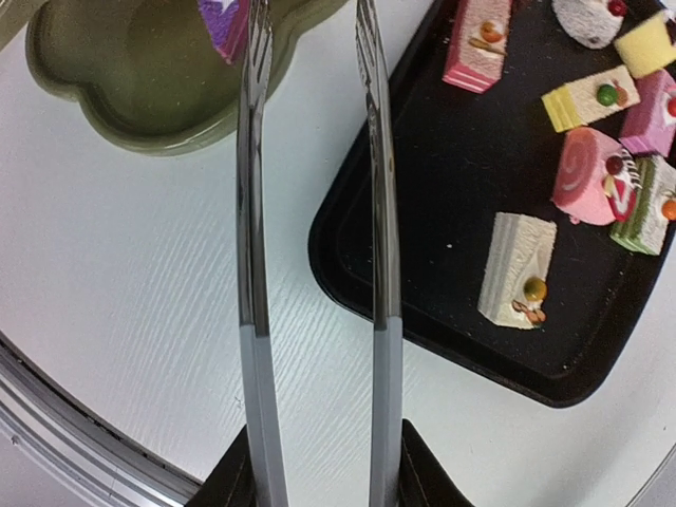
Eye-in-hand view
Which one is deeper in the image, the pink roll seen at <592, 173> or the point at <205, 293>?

It would be the point at <205, 293>.

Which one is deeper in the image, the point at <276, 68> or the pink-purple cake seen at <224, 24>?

It would be the point at <276, 68>.

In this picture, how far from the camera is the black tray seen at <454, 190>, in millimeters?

It's roughly 216 mm from the lens.

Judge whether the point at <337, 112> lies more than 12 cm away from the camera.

yep

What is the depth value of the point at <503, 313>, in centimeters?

Its depth is about 19.1 cm.

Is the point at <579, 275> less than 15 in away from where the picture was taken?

yep

